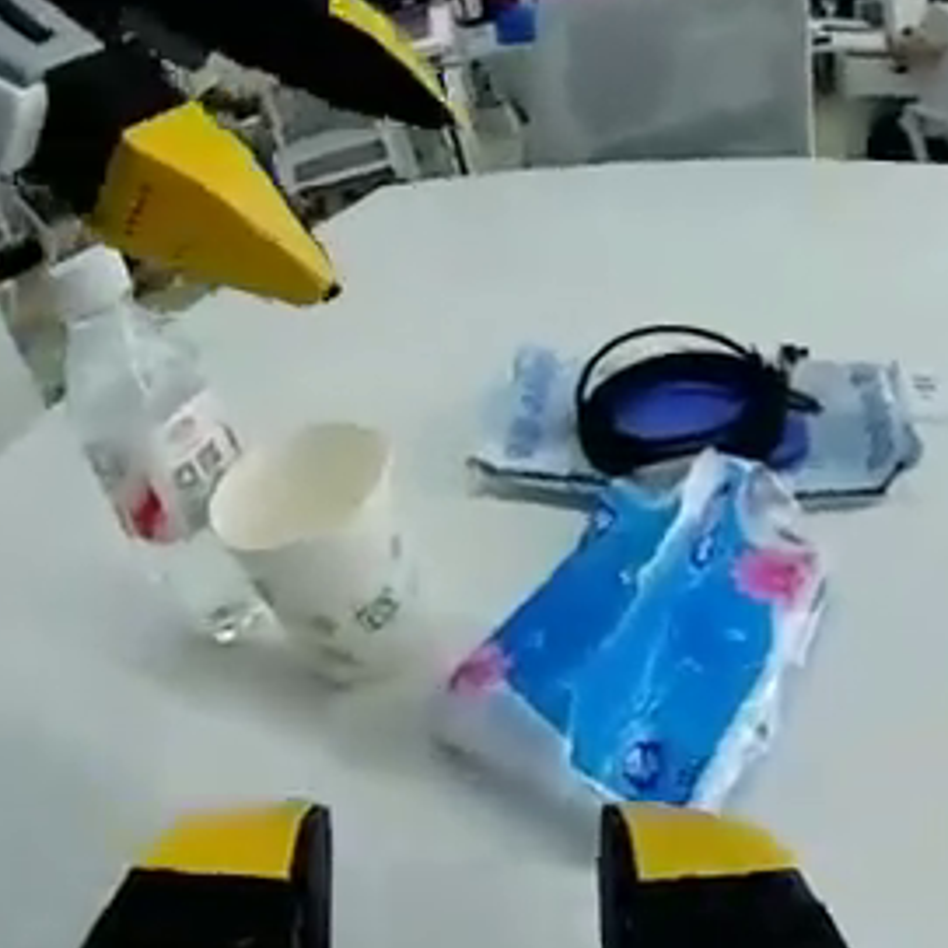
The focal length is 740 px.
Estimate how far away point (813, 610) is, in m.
0.258
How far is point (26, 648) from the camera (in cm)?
35.8
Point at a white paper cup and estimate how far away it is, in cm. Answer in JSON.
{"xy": [320, 578], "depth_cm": 25.3}
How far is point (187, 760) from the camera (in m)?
0.278
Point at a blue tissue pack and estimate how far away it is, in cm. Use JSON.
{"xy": [638, 683], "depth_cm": 23.2}
